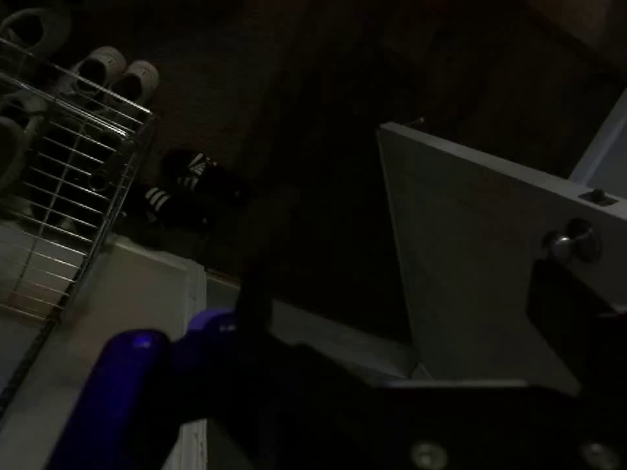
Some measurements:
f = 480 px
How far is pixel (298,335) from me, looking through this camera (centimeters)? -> The depth is 174.4 centimeters.
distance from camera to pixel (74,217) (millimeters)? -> That's 1345 millimeters.
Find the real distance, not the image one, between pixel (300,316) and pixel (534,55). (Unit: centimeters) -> Around 119.9 centimeters.
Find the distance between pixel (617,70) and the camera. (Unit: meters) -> Roughly 1.695 meters.
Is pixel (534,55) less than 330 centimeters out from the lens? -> Yes.
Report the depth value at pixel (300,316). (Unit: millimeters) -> It's roughly 1728 millimeters from the lens.
